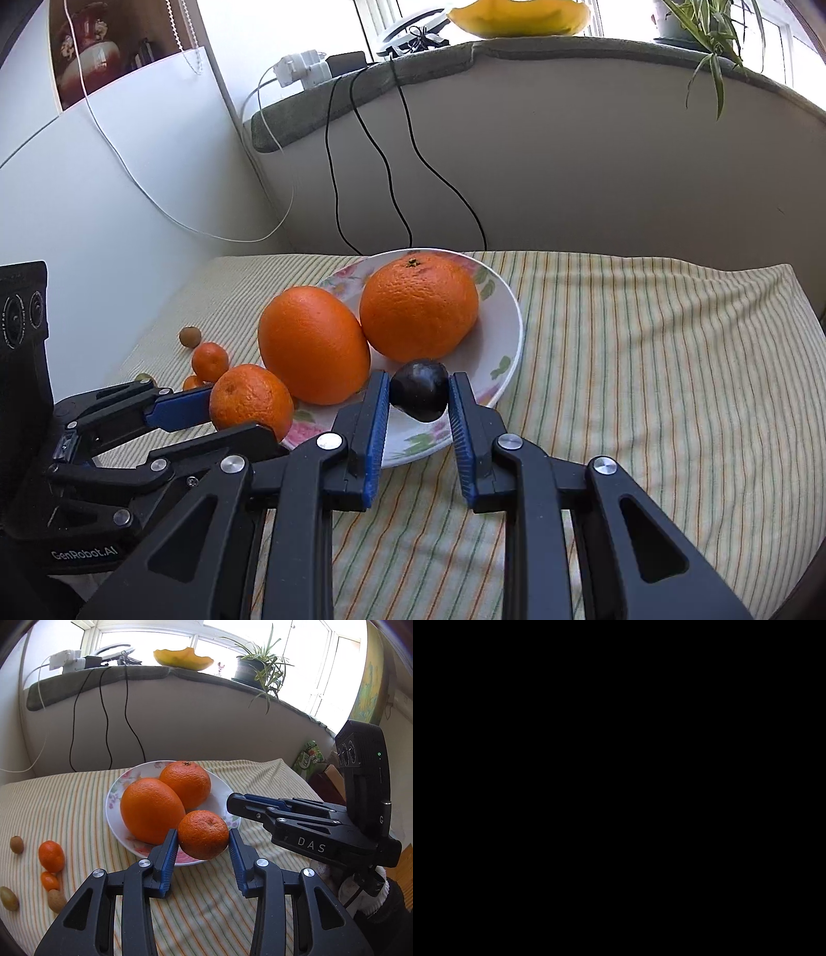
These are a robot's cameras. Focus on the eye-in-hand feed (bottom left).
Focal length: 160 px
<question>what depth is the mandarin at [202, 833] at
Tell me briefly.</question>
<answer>In this image, the depth of the mandarin at [202, 833] is roughly 4 in.</answer>
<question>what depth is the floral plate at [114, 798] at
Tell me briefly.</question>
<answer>In this image, the depth of the floral plate at [114, 798] is roughly 7 in.</answer>
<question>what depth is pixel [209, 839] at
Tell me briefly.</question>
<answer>In this image, the depth of pixel [209, 839] is roughly 4 in.</answer>
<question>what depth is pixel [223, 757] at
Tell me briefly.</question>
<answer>In this image, the depth of pixel [223, 757] is roughly 22 in.</answer>
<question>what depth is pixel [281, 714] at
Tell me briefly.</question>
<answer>In this image, the depth of pixel [281, 714] is roughly 20 in.</answer>
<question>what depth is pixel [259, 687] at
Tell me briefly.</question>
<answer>In this image, the depth of pixel [259, 687] is roughly 17 in.</answer>
